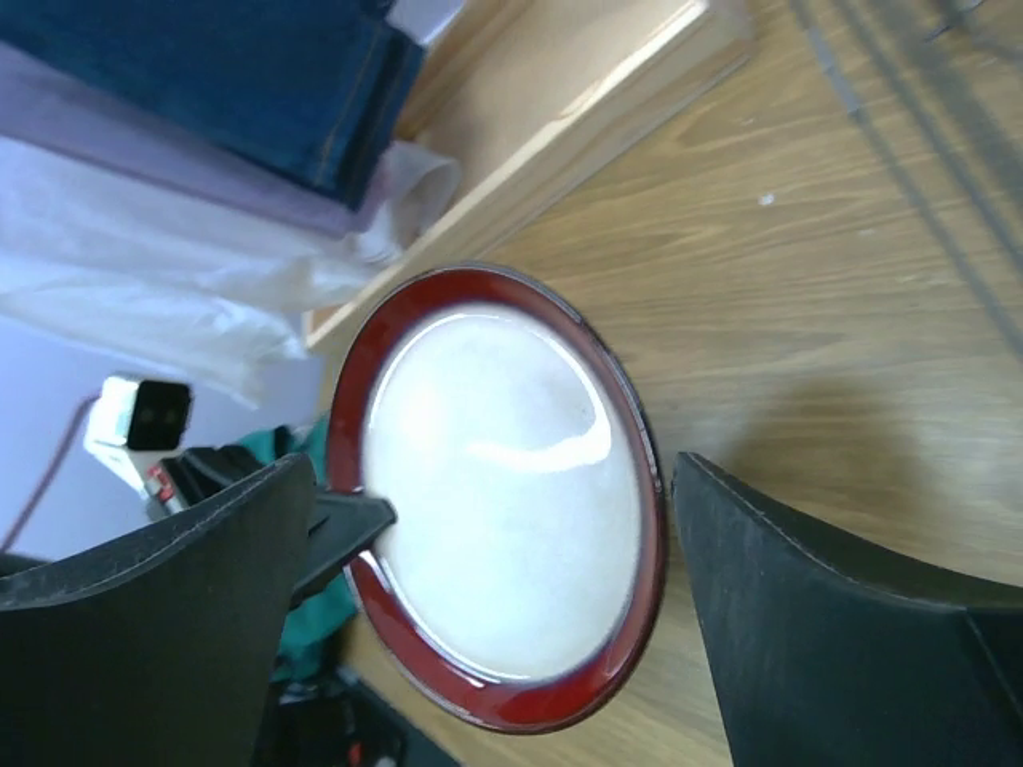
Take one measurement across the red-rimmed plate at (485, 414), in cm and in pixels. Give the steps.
Real size: about 19.1 cm
Opposite edges: (453, 268), (545, 731)
Apparent size = sqrt((545 - 453)^2 + (731 - 268)^2) = 472 px
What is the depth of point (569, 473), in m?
0.254
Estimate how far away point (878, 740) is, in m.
0.069
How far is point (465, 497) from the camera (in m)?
0.296
